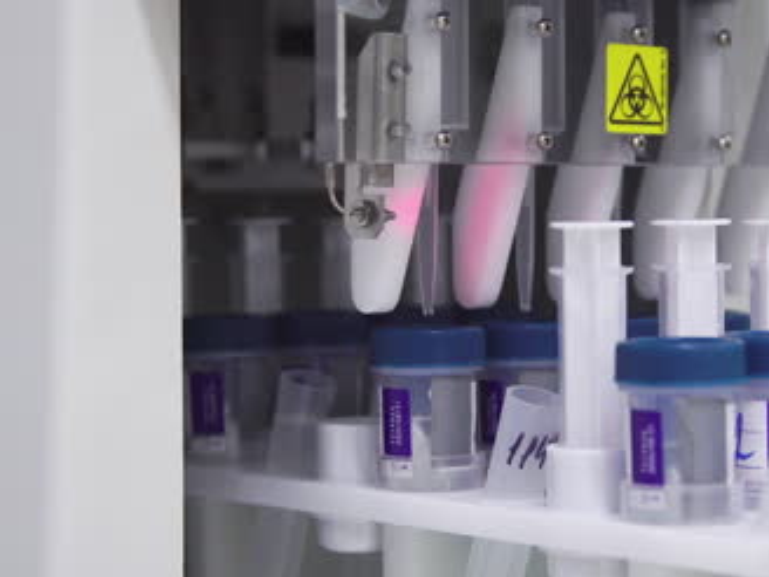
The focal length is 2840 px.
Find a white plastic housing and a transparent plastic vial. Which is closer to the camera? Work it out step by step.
White plastic housing: pixel (350, 470), depth ≈ 89.5 cm
Transparent plastic vial: pixel (678, 428), depth ≈ 78.7 cm
Depths: 78.7 < 89.5
Closer to the camera: transparent plastic vial
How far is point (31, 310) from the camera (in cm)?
84.8
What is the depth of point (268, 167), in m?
1.108
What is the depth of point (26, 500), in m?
0.849
